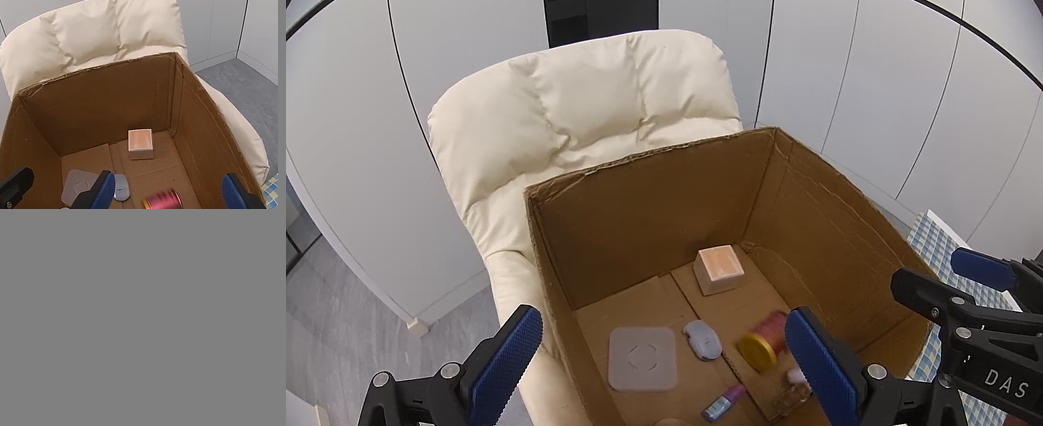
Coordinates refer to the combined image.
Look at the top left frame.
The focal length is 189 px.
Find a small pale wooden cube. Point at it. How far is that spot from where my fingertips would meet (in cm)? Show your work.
Where the fingertips would meet: pixel (168, 177), depth: about 12.9 cm
Small pale wooden cube: pixel (140, 144), depth: about 38.5 cm
Forward = object depth - fingertip depth = 38.5 - 12.9 = 25.6 cm
Right of the fingertips: about -5.5 cm
Down from the fingertips: about 0.2 cm
Distance = sqrt(forward^2 + right^2 + down^2) = sqrt(25.6^2 + (-5.5)^2 + 0.2^2) = 26.2 cm
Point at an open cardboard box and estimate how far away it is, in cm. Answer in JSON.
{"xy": [93, 98], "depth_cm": 32.0}
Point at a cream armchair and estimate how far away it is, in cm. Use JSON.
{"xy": [111, 27], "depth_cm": 43.3}
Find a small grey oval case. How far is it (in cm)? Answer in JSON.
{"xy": [121, 191], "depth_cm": 35.1}
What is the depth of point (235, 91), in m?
1.20
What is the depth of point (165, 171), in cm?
40.2
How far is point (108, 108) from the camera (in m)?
0.35
